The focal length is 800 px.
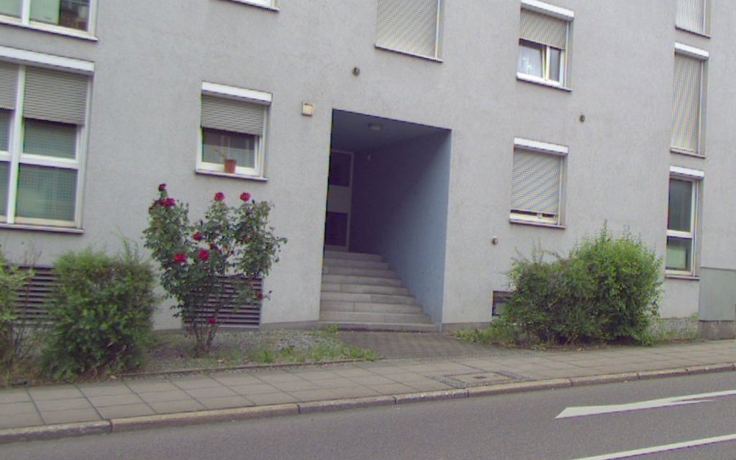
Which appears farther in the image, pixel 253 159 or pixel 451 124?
pixel 451 124

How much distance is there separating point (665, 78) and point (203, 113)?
1065 centimetres

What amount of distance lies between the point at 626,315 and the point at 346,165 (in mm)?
7477

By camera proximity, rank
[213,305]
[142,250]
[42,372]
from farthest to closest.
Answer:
[142,250], [213,305], [42,372]

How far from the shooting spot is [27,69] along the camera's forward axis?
1168 cm

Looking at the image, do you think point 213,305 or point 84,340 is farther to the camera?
point 213,305

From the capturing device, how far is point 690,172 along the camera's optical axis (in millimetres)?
18406

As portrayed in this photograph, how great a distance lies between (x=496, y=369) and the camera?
33.5 feet

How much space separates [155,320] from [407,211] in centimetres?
569

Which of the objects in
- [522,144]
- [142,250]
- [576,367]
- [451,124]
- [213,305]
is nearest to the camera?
[576,367]

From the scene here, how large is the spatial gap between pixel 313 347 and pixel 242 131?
5349mm

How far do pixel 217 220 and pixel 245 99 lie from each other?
10.6ft

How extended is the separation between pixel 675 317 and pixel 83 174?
12.2 m

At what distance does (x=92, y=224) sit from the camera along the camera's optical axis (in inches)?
471

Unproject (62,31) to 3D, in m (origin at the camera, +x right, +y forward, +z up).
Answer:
(-4.40, 11.80, 2.76)

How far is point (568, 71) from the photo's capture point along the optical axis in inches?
648

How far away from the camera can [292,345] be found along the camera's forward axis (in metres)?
11.5

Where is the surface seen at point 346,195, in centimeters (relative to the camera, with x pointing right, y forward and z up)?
(-49, 1846, 75)

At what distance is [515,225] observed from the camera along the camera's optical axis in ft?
51.4

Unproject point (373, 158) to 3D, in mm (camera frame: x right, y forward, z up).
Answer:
(133, 17491, 1508)

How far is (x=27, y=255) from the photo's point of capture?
11.5 meters

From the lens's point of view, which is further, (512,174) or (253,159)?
(512,174)

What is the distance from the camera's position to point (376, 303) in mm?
14975
